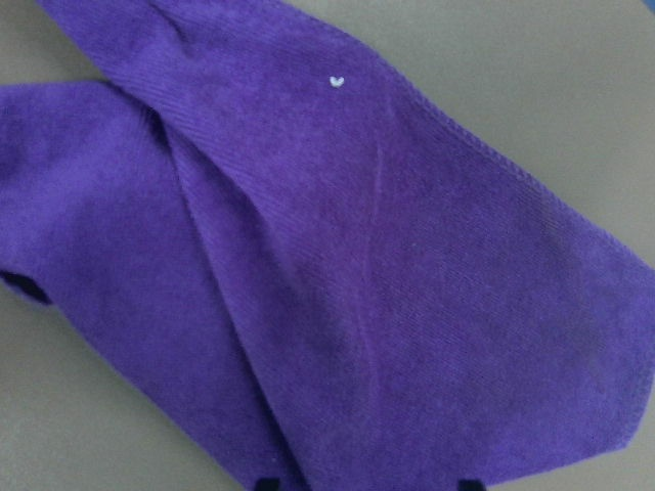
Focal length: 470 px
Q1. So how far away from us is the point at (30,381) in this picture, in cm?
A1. 14.8

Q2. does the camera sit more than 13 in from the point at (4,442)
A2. nope

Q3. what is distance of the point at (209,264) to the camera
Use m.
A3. 0.141

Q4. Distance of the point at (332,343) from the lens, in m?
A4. 0.145

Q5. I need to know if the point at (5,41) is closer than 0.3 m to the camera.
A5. yep

